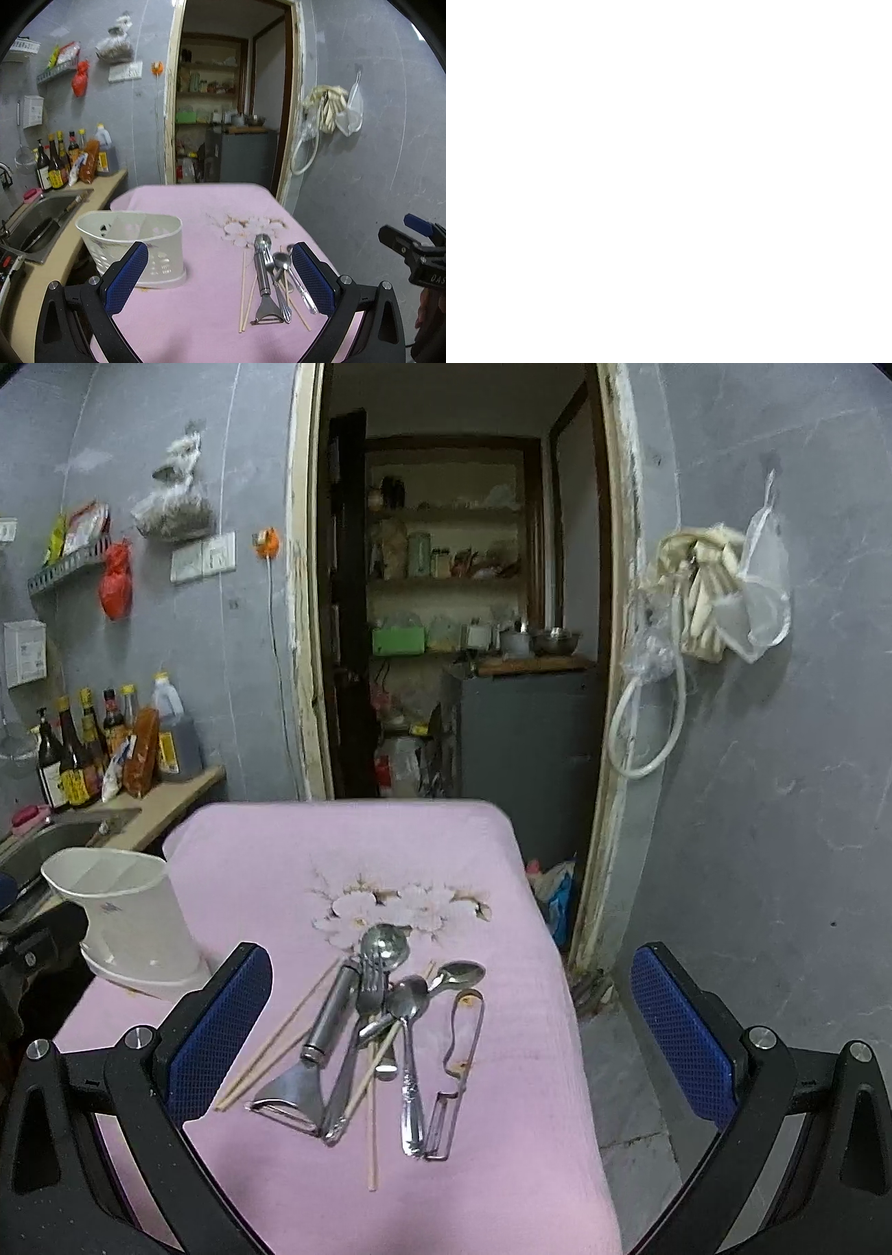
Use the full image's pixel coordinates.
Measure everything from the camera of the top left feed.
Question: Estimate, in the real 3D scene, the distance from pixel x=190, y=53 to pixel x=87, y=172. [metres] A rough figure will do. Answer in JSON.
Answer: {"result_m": 1.83}

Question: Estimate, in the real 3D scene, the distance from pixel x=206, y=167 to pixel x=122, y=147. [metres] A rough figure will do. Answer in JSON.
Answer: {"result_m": 1.01}

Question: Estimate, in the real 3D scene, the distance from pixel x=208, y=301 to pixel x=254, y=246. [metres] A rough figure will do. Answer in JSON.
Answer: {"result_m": 0.17}

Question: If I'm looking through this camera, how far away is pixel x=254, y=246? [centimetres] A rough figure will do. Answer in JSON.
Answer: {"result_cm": 37}

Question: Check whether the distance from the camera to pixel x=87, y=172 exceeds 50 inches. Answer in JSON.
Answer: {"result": false}

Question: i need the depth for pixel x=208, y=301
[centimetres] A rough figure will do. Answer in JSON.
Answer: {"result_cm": 25}

